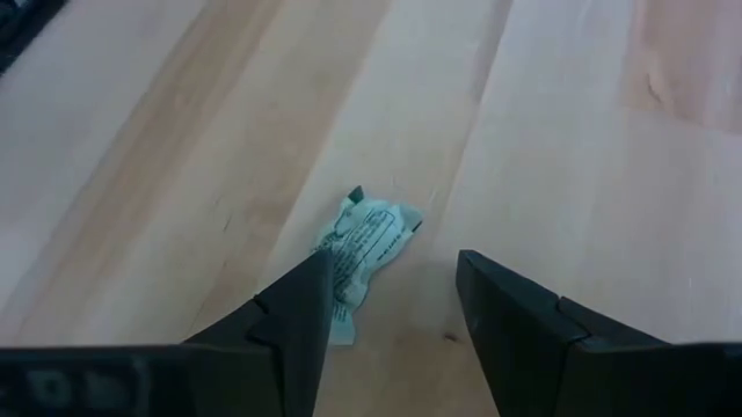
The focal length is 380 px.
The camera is 11.0 centimeters above the table.
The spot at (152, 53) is 0.0 centimeters above the table.
